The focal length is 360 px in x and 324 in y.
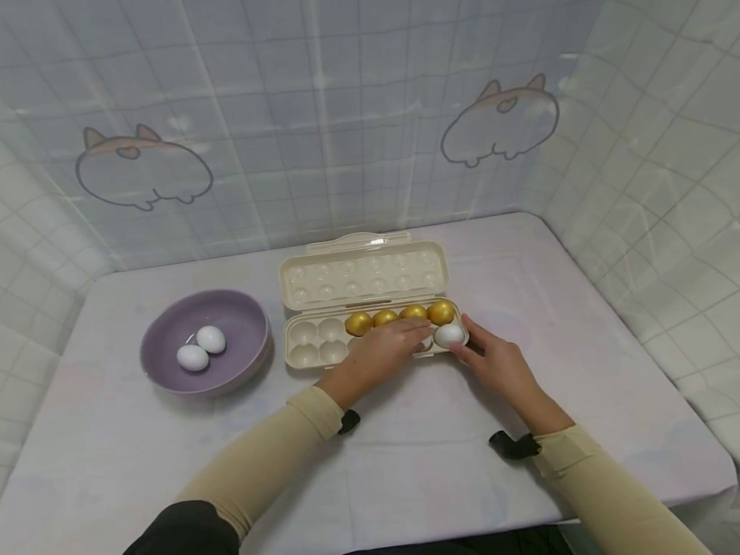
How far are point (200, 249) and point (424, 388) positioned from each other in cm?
55.8

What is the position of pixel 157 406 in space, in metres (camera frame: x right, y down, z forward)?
(-0.349, 0.234, 0.570)

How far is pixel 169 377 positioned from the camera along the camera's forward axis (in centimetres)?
57.6

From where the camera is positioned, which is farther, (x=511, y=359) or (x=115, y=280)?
(x=115, y=280)

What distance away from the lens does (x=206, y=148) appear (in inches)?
22.15

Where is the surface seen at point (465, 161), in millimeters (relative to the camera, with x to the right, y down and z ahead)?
(178, -242, 683)

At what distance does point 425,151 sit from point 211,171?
0.38m

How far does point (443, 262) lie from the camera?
656mm

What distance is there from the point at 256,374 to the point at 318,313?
15.0 centimetres

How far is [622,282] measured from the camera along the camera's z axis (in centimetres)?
62.5

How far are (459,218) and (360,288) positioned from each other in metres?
0.32

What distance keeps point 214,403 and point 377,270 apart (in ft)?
1.22

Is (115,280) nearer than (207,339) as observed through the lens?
No

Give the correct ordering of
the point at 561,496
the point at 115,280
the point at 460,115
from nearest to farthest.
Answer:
the point at 561,496
the point at 460,115
the point at 115,280

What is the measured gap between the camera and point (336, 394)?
0.47 meters

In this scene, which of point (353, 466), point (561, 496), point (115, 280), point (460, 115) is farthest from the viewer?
point (115, 280)

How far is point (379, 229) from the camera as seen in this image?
0.80 meters

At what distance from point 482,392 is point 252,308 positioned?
0.40 m

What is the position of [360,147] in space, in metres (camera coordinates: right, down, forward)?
(-0.017, -0.245, 0.610)

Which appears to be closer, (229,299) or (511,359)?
(511,359)

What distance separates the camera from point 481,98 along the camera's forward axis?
57.7cm

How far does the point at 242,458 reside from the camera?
37.8cm

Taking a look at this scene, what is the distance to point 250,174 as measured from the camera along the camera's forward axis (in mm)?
622
